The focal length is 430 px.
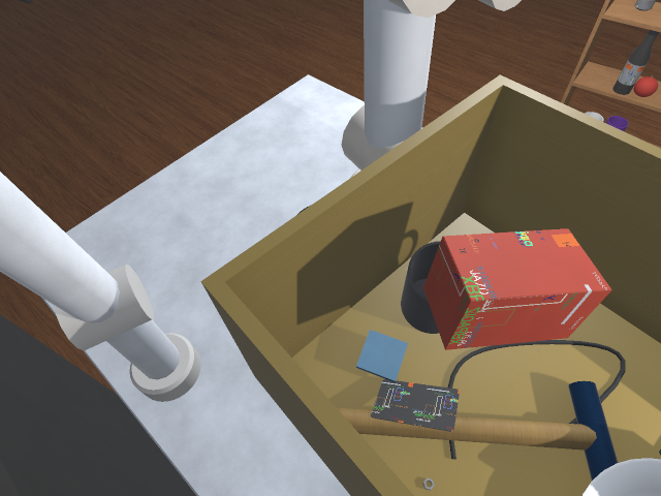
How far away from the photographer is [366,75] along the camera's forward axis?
48.7 centimetres

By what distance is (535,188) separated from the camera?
1.718 feet

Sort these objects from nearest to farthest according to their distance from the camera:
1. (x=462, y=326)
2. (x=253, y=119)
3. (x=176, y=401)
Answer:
(x=462, y=326) < (x=176, y=401) < (x=253, y=119)

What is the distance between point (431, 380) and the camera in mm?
503

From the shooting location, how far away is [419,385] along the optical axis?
1.560 feet

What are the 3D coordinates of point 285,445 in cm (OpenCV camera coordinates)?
(-5.0, 21.9, 47.2)

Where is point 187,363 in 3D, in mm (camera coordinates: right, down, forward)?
(-167, 134, 498)

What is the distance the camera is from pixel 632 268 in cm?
48.4

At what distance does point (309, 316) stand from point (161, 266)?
266 millimetres

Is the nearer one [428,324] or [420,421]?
[420,421]

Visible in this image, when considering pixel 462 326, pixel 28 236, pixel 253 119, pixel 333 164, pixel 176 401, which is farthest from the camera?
pixel 253 119

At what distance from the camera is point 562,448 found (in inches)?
17.82

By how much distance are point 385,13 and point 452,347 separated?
32.2cm

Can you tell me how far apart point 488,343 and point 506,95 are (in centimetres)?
27.8

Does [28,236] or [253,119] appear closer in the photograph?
[28,236]

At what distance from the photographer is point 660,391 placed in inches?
18.97

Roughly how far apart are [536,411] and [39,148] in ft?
7.576

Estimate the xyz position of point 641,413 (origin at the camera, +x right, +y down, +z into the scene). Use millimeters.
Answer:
(342, 182, 469)

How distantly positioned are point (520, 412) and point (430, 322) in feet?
0.450

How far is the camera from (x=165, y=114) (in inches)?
83.24

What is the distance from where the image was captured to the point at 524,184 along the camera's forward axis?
0.533 metres

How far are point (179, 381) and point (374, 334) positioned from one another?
23.2 centimetres

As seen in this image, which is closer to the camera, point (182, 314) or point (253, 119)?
point (182, 314)
